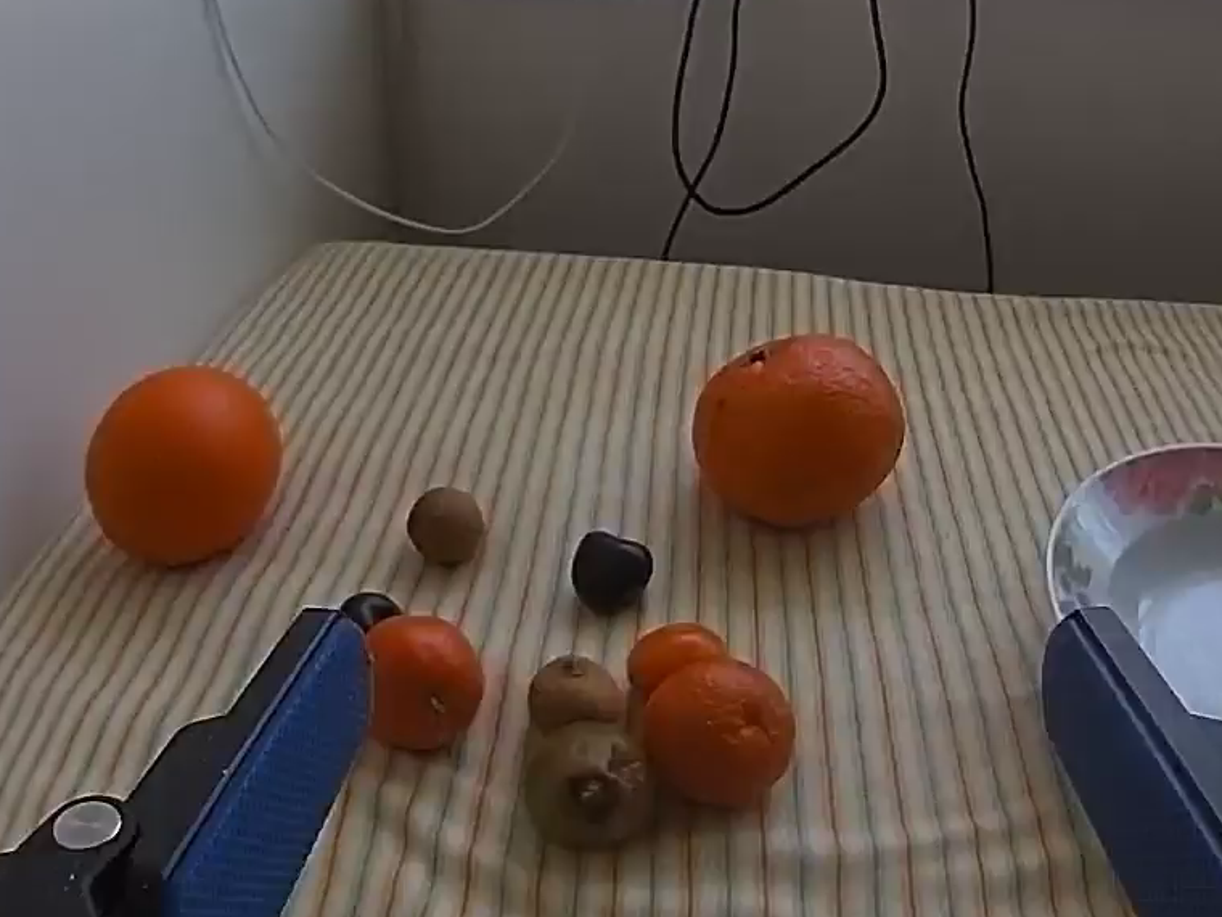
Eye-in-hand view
Suppose the gripper picks items starting from the bottom of the frame and working up. Which of the dark fruit @ column 606, row 573 or the large orange @ column 803, row 420 does it pick first? Answer: The dark fruit
If you flipped this picture across its vertical axis, on which side of the dark fruit @ column 606, row 573 would the large orange @ column 803, row 420 be: right or left? Answer: Left
Shifting my gaze from the large orange @ column 803, row 420 to the dark fruit @ column 606, row 573 in this shot, do my eyes move right or left? Answer: Left
